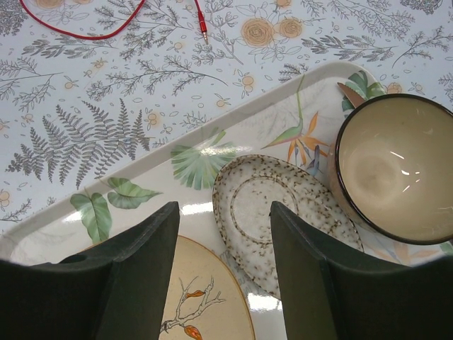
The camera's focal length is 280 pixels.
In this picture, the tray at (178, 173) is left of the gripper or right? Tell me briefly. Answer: Easy: left.
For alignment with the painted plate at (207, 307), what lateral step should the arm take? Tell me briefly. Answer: 0.017 meters left or so.
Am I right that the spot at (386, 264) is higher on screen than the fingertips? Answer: No.
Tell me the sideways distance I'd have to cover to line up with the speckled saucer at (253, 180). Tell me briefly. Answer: About 0.028 meters right.
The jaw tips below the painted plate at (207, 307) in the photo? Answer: No.
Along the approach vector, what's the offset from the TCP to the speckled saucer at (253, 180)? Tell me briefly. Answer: About 0.095 meters, forward only.
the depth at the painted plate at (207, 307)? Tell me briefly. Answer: 0.255 meters from the camera.
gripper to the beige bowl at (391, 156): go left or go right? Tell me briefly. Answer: That's right.
